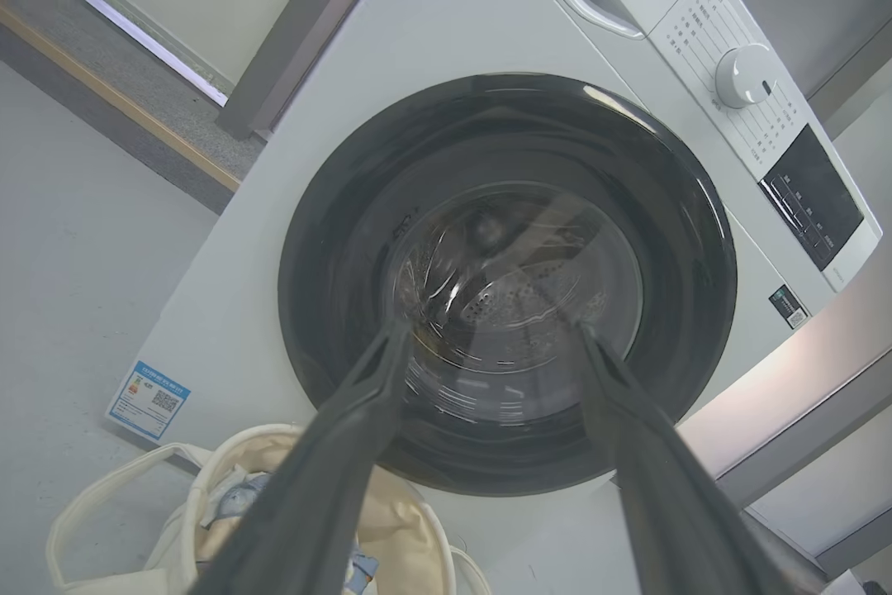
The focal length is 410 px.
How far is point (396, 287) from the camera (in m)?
0.469
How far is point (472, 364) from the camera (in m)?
0.546
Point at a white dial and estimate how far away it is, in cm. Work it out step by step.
Pixel: (747, 69)
Edges: (715, 83), (778, 68)
Apparent size = √((778 − 715)² + (83 − 68)²) = 65 px
Physical size ≈ 6.1 cm
Depth = focal length × physical size ÷ apparent size = 410 × 6.1 ÷ 65 = 38.5 cm
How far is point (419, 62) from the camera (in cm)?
35.8
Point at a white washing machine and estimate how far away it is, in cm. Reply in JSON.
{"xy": [546, 164], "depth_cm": 38.9}
